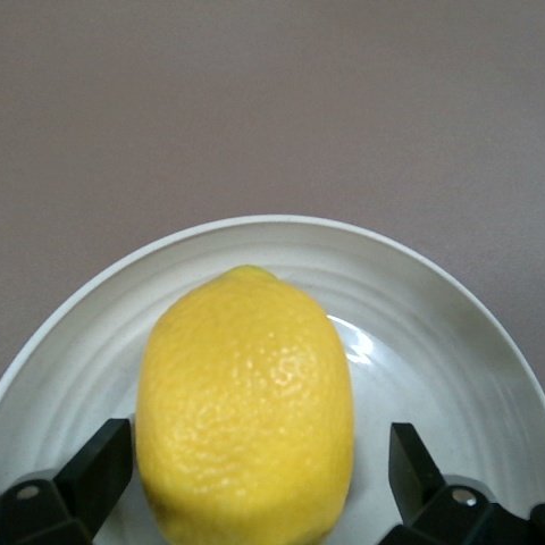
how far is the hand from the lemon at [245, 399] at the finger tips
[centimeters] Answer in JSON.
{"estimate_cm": 7}
